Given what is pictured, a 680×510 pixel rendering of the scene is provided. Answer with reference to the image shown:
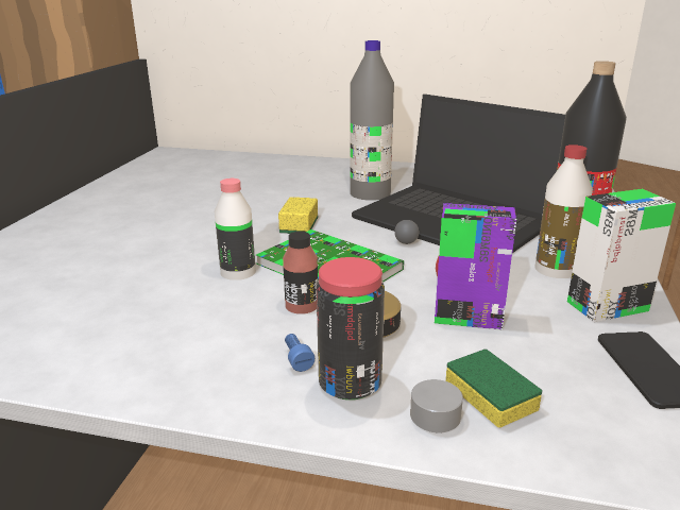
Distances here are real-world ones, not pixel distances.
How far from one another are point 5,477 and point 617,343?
1.160 metres

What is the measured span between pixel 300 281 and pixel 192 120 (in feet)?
3.029

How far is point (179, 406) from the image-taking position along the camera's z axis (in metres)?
0.678

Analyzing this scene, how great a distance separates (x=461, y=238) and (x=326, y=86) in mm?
830

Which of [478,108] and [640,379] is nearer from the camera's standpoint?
[640,379]

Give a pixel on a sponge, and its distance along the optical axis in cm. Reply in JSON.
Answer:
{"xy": [298, 215], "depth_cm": 109.3}

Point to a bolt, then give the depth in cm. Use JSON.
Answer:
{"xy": [299, 354], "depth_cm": 72.0}

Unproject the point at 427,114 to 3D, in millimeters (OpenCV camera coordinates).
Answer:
(181, -291, 1252)

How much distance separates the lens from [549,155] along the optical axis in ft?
3.621

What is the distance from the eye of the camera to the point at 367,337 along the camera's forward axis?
64.8 centimetres

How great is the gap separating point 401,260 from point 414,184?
0.385 m

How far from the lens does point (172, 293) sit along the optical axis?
91.1 cm

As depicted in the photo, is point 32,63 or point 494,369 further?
point 32,63

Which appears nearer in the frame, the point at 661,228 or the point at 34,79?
the point at 661,228

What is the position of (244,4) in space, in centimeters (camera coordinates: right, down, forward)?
(-22.6, -59.5, 144.1)

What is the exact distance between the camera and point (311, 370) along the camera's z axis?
0.737 metres

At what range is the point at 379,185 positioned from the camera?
125.8 cm

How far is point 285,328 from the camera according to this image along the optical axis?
82.1 centimetres

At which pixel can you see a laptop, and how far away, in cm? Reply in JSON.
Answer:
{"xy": [475, 166], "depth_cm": 120.7}

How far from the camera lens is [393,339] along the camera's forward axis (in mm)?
796
